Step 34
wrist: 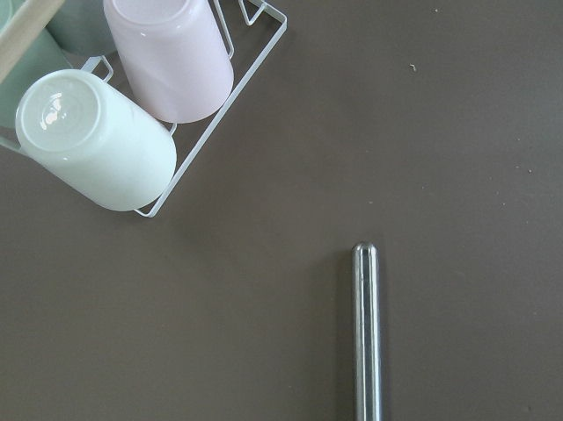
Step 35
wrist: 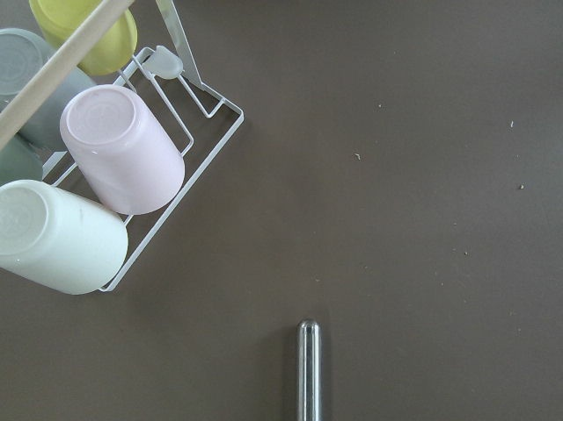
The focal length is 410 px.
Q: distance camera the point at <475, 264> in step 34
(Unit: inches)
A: 15.3 inches
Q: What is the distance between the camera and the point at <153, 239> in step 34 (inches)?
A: 15.5 inches
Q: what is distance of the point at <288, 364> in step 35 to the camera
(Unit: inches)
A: 15.7 inches
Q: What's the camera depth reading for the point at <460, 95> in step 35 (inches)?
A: 17.9 inches
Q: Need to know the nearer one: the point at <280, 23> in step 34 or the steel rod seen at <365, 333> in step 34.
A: the steel rod seen at <365, 333> in step 34
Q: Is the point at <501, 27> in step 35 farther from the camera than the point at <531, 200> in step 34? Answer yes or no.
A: yes
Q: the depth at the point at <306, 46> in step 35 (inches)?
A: 18.2 inches
